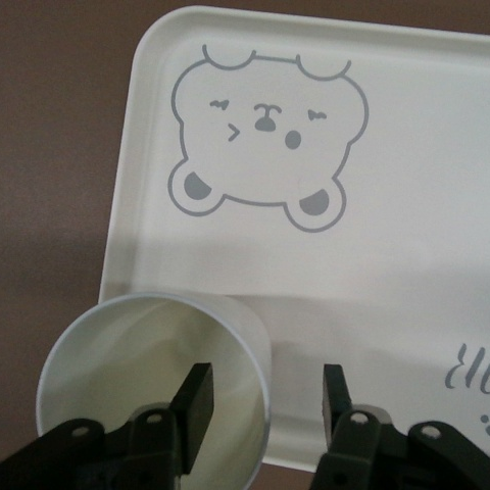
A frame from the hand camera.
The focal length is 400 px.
Are my finger tips less than 100 millimetres off from the white cup at column 114, row 373?
A. No B. Yes
B
